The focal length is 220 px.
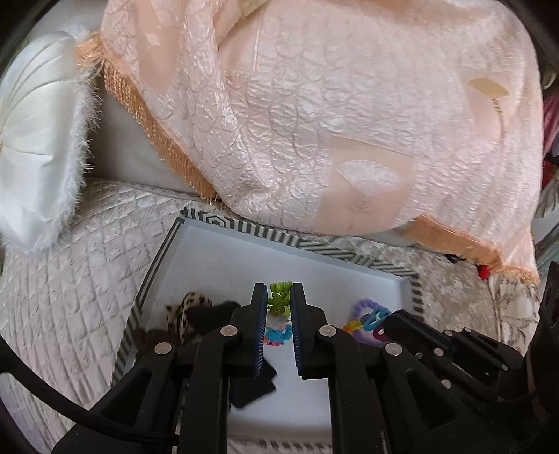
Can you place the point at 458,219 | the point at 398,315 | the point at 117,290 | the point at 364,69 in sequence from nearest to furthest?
the point at 398,315 < the point at 364,69 < the point at 117,290 < the point at 458,219

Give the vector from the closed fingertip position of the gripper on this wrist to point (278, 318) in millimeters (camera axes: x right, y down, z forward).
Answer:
(-1, 20, 2)

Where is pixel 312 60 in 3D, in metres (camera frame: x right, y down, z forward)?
(0.035, -0.185, 0.171)

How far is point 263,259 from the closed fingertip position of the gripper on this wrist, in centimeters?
13.2

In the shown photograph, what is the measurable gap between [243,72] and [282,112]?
2.53 inches

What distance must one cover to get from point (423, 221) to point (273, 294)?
0.826 feet

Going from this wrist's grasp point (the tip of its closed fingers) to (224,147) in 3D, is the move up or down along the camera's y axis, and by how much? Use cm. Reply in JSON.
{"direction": "up", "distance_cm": 12.2}

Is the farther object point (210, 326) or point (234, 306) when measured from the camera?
point (234, 306)

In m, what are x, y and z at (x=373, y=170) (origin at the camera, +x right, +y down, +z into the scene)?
(0.104, -0.071, 0.216)

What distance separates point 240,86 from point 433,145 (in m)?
0.226

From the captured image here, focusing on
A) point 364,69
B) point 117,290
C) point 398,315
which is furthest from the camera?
point 117,290

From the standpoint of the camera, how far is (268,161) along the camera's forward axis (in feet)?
0.805

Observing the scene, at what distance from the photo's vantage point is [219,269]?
0.242m

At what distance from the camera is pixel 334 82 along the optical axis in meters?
0.180

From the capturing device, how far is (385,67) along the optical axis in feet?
0.543

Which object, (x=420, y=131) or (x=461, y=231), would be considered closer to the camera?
(x=420, y=131)

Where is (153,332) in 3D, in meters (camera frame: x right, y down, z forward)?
(-0.113, 0.087, 0.154)

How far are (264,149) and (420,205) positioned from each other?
202mm

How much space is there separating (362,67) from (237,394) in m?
0.350

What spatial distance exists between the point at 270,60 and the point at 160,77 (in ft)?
0.413

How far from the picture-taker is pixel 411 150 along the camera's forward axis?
0.196 metres

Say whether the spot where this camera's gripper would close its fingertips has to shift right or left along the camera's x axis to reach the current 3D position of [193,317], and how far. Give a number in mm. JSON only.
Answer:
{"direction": "left", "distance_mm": 80}

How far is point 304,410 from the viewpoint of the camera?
0.556ft

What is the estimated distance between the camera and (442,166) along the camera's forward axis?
0.190 meters

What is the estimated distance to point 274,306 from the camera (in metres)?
0.127

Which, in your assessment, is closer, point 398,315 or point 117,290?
point 398,315

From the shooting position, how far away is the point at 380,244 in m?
0.322
